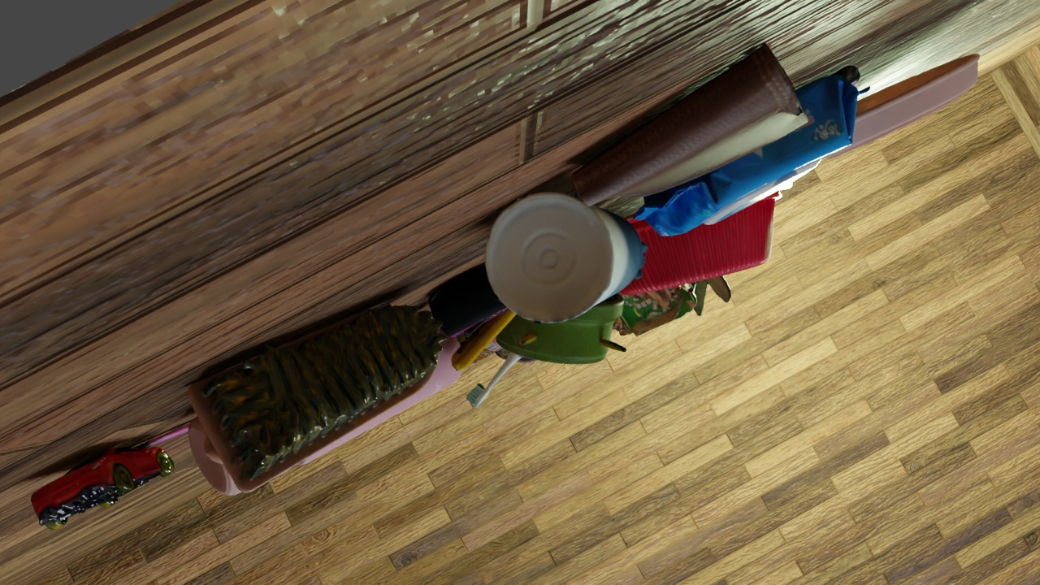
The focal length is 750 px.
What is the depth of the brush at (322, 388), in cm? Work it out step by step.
Opposite edges: (193, 452), (448, 336)
Real span across the line of sight ≈ 16.0 cm
Span in the image = √((448 − 193)² + (452 − 336)²) = 280 px
Depth = focal length × real span ÷ span in the image = 750 × 16.0 ÷ 280 = 42.9 cm
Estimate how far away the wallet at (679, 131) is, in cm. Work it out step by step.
Opposite edges: (584, 203), (784, 70)
Real span across the line of sight ≈ 11.9 cm
Span in the image = √((784 − 584)² + (203 − 70)²) = 240 px
Depth = focal length × real span ÷ span in the image = 750 × 11.9 ÷ 240 = 37.2 cm
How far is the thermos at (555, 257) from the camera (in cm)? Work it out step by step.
Opposite edges: (485, 259), (645, 259)
Real span across the line of sight ≈ 9.9 cm
Span in the image = 645 − 485 = 160 px
Depth = focal length × real span ÷ span in the image = 750 × 9.9 ÷ 160 = 46.4 cm
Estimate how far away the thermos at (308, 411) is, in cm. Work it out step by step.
Opposite edges: (192, 453), (442, 327)
Real span across the line of sight ≈ 20.0 cm
Span in the image = √((442 − 192)² + (453 − 327)²) = 280 px
Depth = focal length × real span ÷ span in the image = 750 × 20.0 ÷ 280 = 53.6 cm
